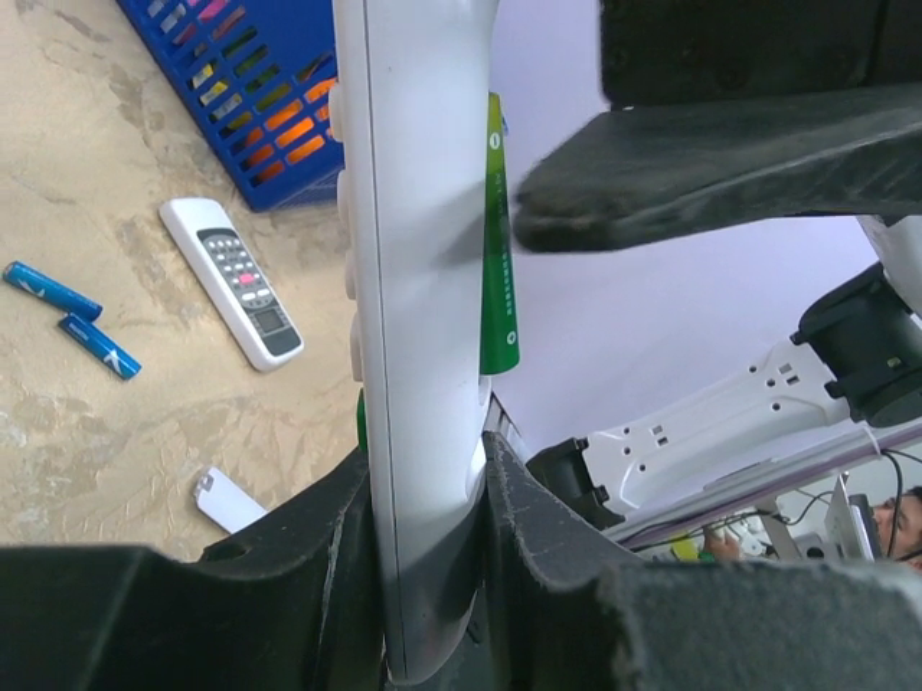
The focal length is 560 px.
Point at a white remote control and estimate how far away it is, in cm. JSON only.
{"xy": [196, 222], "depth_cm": 38.7}
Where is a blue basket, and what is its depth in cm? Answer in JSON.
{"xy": [248, 64], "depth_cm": 44.3}
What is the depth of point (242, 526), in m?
0.318
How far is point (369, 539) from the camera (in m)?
0.096
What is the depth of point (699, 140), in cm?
7.0
